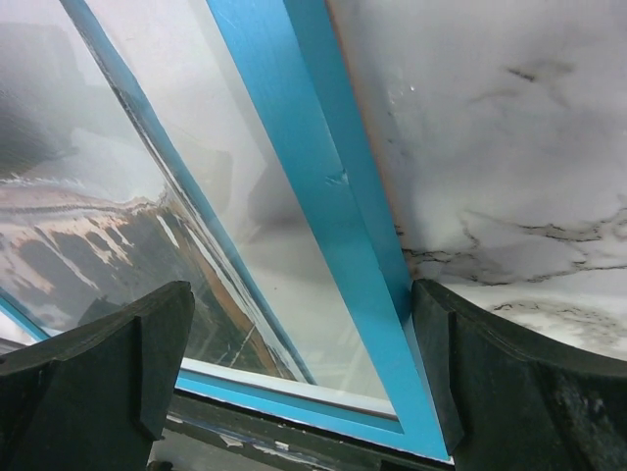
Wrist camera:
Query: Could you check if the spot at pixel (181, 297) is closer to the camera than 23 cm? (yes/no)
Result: yes
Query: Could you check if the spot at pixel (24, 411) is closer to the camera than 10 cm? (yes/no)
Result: yes
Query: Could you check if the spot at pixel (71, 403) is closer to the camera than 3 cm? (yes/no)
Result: no
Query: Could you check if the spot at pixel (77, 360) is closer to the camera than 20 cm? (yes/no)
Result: yes
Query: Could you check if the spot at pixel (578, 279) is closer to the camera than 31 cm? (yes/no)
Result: yes
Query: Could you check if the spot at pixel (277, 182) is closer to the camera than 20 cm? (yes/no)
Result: yes
